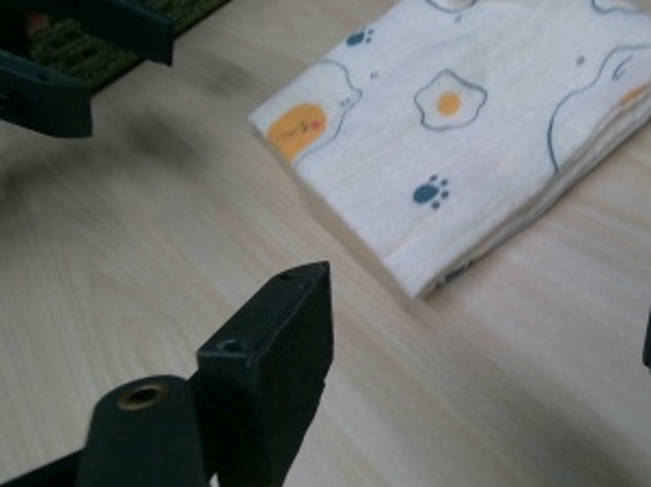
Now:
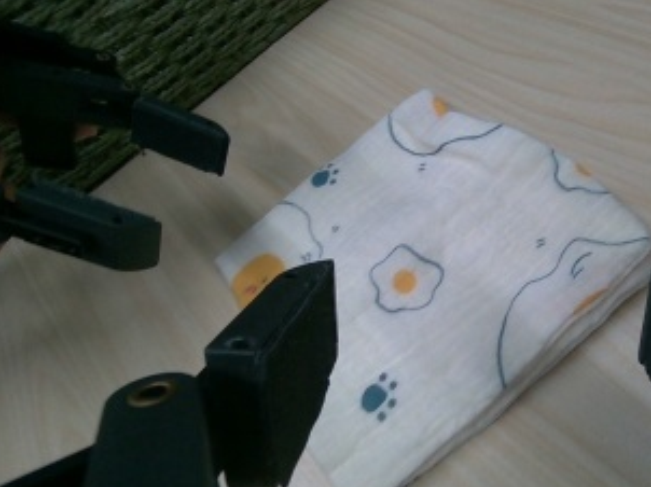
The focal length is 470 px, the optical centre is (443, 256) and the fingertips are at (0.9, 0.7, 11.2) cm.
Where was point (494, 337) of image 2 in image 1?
[543, 132]
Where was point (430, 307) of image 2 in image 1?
[475, 121]
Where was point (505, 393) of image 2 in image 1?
[557, 177]
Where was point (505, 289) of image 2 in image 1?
[549, 100]
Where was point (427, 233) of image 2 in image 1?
[470, 61]
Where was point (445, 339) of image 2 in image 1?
[492, 142]
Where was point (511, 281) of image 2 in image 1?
[555, 94]
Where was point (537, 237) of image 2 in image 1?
[577, 56]
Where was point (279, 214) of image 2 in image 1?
[315, 71]
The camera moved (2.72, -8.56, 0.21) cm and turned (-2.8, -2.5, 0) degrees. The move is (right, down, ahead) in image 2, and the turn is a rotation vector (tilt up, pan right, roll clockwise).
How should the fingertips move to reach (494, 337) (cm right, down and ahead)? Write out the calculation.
In image 1: (543, 132)
Lens distortion: small
Corrected for the turn = (543, 132) rotated by (2.8, 2.5, 0) degrees = (566, 106)
Shift in y = 106 - 337 = -231 px
Pixels from centre = 106 - 256 = -150 px
Depth = (focal length * move down - pixels from centre * move ahead) / shift = (470 * (-8.56) - (-150) * 0.21) / (-231) = (-4023.2 - (-31.5)) / (-231) = -3991.7 / (-231) = 17.3 cm
Right of the camera = (x - centre x) * depth / focal length = (494 - 443) * 17.3 / 470 = 1.9 cm
Down from the camera = (y - centre y) * depth / focal length = (337 - 256) * 17.3 / 470 = 3.0 cm
Offset = (right, down, depth) - fingertips = (1.9, 3.0, 17.3) - (0.9, 0.7, 11.2) = (1.0, 2.3, 6.1) cm
Is that point where the fingertips would close? no
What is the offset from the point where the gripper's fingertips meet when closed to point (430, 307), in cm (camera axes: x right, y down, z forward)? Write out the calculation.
In image 1: (475, 121)
Lens distortion: small
Corrected for the turn = (475, 121) rotated by (2.8, 2.5, 0) degrees = (496, 95)
Shift in y = 95 - 307 = -212 px
Pixels from centre = 95 - 256 = -161 px
Depth = (focal length * move down - pixels from centre * move ahead) / shift = (470 * (-8.56) - (-161) * 0.21) / (-212) = (-4023.2 - (-33.81)) / (-212) = -3989.39 / (-212) = 18.8 cm
Right of the camera = (x - centre x) * depth / focal length = (430 - 443) * 18.8 / 470 = -0.5 cm
Down from the camera = (y - centre y) * depth / focal length = (307 - 256) * 18.8 / 470 = 2.0 cm
Offset = (right, down, depth) - fingertips = (-0.5, 2.0, 18.8) - (0.9, 0.7, 11.2) = (-1.4, 1.3, 7.6) cm
Is that point where the fingertips would close? no
